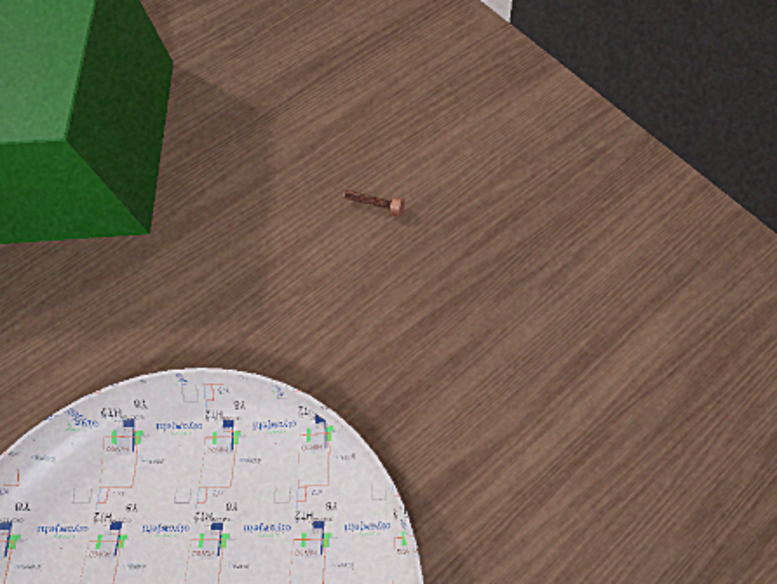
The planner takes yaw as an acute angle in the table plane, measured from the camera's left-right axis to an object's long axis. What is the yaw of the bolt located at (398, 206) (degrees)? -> 18°.
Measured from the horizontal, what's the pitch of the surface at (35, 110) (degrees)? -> 0°.
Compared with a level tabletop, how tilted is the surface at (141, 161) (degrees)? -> 90°.
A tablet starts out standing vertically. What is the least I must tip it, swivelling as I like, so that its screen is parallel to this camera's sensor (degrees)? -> 63°.
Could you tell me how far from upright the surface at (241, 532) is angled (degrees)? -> 90°.
